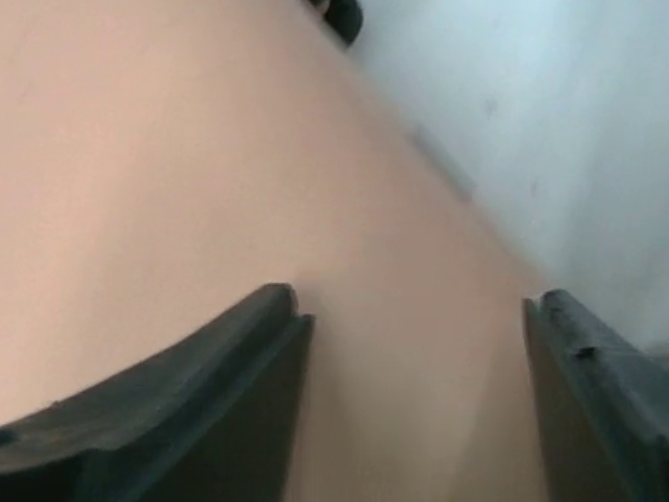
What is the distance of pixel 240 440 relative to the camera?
0.112 meters

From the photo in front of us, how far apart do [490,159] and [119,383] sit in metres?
0.319

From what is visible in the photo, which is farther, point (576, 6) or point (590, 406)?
point (576, 6)

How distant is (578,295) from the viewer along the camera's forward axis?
36.1cm

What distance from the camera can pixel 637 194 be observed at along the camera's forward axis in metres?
0.367

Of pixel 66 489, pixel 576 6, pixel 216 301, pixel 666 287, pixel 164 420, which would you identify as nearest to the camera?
pixel 66 489

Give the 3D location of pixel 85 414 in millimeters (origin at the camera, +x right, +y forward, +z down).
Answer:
(-27, 88, 18)

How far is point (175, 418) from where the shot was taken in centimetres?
8.9

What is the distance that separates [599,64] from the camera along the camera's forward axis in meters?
0.390

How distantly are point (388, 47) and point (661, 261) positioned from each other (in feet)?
0.629

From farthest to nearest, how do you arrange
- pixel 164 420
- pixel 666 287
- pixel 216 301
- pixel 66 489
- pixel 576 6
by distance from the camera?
pixel 576 6
pixel 666 287
pixel 216 301
pixel 164 420
pixel 66 489

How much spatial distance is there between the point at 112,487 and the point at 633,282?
32.9 cm

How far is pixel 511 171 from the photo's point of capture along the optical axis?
0.386 meters

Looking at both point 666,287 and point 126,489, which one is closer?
point 126,489

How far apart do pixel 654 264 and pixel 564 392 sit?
0.273 metres

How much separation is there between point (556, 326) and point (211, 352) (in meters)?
0.053

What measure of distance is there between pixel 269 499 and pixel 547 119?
1.012 feet

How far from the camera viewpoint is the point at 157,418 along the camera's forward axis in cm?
8.6

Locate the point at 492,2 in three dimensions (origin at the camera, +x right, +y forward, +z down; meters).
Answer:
(0.091, 0.415, -0.143)

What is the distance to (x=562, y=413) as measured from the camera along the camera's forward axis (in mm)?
115

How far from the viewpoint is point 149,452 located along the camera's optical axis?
82 millimetres

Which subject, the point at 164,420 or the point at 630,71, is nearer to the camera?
the point at 164,420

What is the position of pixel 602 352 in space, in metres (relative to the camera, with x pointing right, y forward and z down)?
(0.037, 0.100, 0.014)
